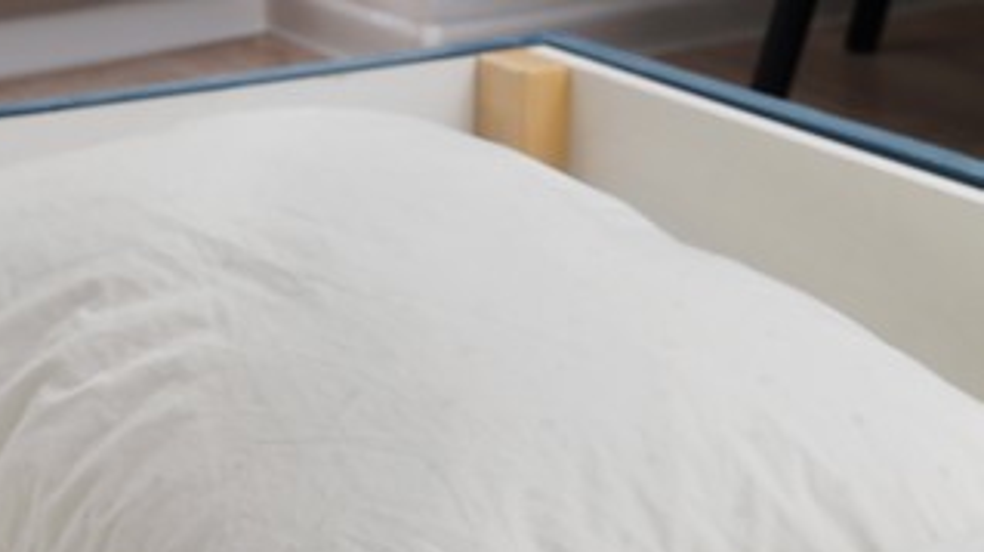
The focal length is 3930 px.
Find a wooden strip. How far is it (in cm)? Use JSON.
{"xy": [525, 103], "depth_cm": 418.9}
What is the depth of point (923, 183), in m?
3.68
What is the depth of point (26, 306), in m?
3.39
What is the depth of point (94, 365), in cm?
328.1
